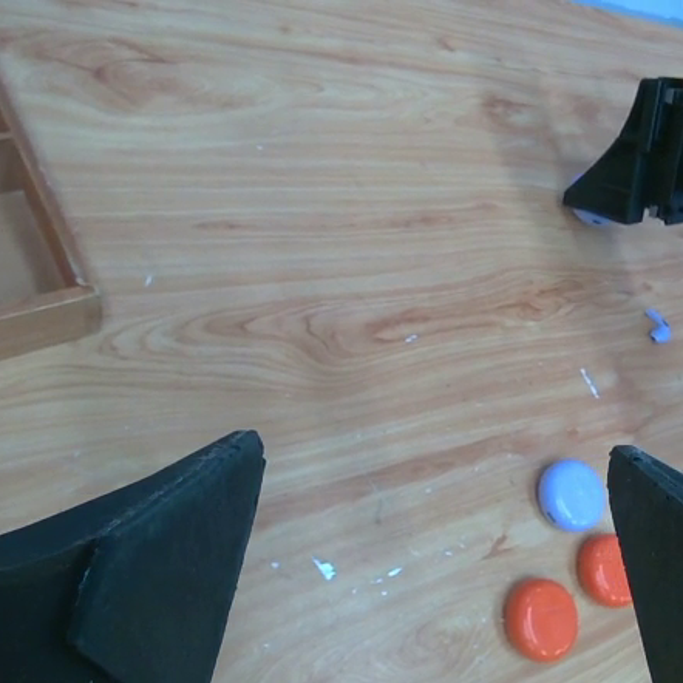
Would you need to slide right to line up with the wooden tray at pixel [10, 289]?
a. Yes b. No
Answer:
b.
how far till the fingertips are even with the wooden tray
a. 5.6 inches b. 3.9 inches
Answer:
a.
